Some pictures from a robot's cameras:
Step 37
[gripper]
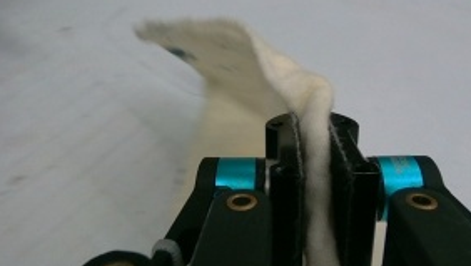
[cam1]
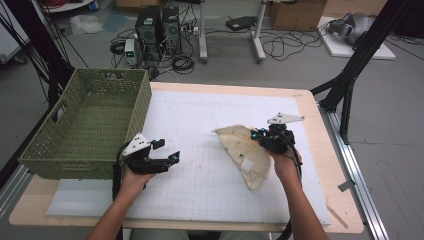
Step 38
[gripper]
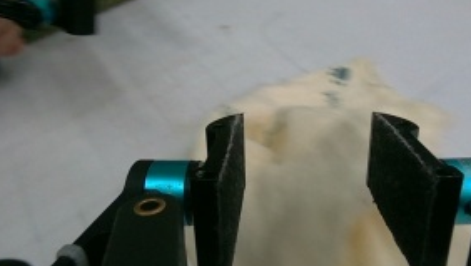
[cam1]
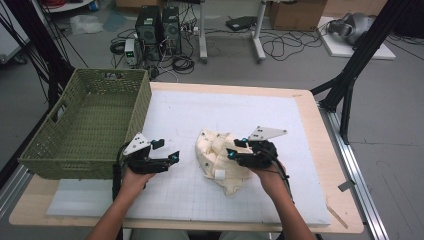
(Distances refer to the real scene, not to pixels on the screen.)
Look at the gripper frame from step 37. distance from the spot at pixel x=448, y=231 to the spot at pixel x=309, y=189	36 millimeters
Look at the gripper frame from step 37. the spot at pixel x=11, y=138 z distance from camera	252 millimeters
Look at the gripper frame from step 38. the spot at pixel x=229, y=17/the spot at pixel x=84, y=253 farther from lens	the spot at pixel x=229, y=17
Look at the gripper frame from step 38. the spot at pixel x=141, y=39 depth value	321 millimeters
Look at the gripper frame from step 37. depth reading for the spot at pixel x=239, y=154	221 millimeters
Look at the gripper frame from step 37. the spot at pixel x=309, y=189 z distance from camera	90 millimeters
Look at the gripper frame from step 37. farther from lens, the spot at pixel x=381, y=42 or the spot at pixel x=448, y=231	the spot at pixel x=381, y=42
